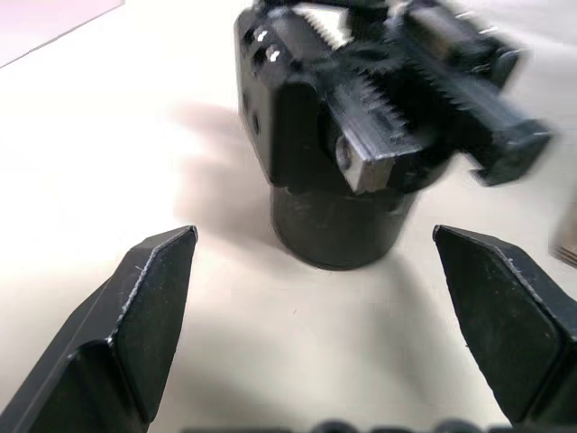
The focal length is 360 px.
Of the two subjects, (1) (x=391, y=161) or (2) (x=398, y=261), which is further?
(2) (x=398, y=261)

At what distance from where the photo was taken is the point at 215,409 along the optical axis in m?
0.085

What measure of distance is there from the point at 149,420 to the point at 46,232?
8.5cm

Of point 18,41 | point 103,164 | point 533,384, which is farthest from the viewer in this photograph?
point 18,41

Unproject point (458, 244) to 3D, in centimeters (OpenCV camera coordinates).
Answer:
(4.2, 0.7, 8.8)

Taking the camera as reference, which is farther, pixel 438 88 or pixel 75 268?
pixel 75 268

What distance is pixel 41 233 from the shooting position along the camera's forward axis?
4.73 inches

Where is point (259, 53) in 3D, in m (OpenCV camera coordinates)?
(-0.007, -0.036, 0.080)

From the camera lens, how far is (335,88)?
7.0 centimetres

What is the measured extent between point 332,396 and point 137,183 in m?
0.103

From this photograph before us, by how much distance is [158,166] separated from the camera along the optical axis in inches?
5.70

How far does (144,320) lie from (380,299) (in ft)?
0.232

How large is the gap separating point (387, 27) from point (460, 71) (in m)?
0.023

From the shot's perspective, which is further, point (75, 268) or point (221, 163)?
point (221, 163)

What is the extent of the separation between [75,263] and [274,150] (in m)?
0.080

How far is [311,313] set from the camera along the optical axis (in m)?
0.106

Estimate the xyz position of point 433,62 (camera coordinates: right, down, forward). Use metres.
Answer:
(0.031, -0.033, 0.076)

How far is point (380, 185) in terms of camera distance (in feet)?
0.218

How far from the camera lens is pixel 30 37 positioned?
22.2 cm

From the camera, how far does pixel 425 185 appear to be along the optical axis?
84mm

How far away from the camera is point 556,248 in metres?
0.127

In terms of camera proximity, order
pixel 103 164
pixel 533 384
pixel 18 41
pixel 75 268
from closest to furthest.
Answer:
pixel 533 384 → pixel 75 268 → pixel 103 164 → pixel 18 41
